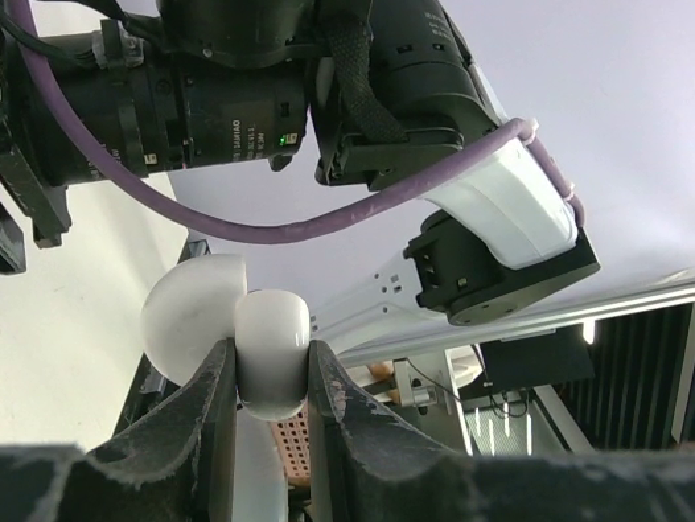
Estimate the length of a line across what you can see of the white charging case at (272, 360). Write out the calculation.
Physical span ≈ 3.5 cm
Endpoints: (272, 290), (272, 420)
Apparent span = 420 - 290 = 130 px
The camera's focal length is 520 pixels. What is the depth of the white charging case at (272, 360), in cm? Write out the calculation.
Depth = focal length * physical span / apparent span = 520 * 3.5 / 130 = 14.0 cm
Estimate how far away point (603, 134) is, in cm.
79.2
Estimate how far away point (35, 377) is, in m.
0.353
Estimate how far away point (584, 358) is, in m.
1.051
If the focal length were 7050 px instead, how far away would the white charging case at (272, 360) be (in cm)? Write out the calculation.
Depth = focal length * physical span / apparent span = 7050 * 3.5 / 130 = 189.8 cm
